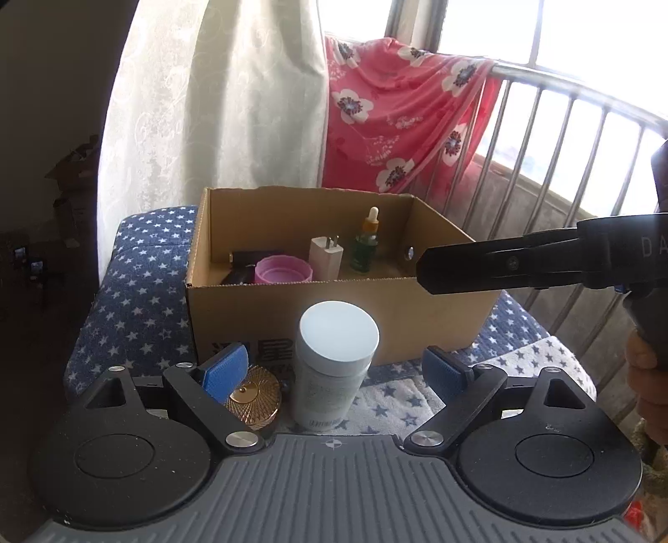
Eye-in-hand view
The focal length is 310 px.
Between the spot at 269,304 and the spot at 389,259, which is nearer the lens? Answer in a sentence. The spot at 389,259 and the spot at 269,304 differ in depth, and the closer of them is the spot at 269,304.
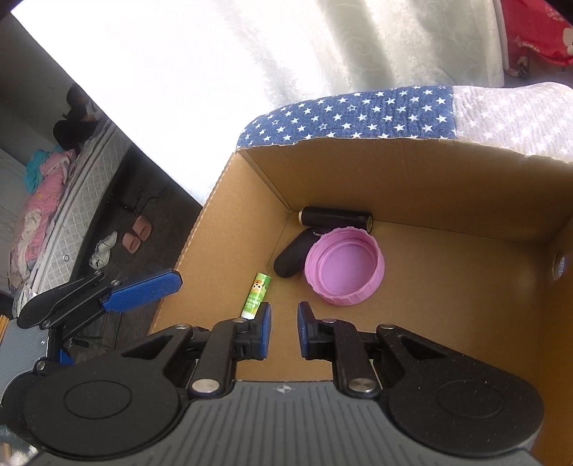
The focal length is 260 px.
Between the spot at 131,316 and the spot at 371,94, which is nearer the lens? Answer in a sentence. The spot at 371,94 and the spot at 131,316 differ in depth, and the closer of them is the spot at 371,94.
